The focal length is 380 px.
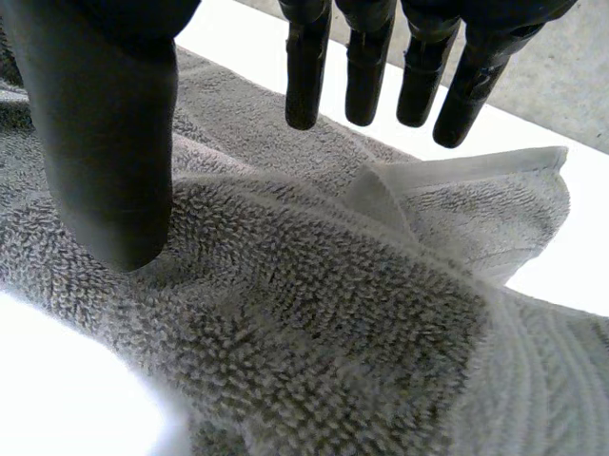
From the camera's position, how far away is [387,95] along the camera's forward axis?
1.699ft

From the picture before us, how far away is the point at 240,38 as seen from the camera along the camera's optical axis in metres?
0.579

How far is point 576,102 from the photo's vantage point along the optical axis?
1.657 feet

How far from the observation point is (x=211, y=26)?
59.6 centimetres

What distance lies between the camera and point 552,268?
0.315 m

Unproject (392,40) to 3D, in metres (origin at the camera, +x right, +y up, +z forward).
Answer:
(0.151, 0.306, 0.616)

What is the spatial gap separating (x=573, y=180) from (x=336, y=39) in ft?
1.462

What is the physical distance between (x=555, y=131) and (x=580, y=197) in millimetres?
172

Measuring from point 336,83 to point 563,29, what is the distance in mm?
302

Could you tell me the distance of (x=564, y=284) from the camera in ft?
0.998

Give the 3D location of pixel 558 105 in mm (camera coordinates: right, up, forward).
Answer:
(358, 166, 518)

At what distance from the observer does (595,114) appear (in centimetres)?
49.9

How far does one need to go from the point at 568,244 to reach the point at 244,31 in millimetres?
543

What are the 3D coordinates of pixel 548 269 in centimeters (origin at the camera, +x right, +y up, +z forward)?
(20.9, -3.8, 31.4)

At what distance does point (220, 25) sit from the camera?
0.607 meters

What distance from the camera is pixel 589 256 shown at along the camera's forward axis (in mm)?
332
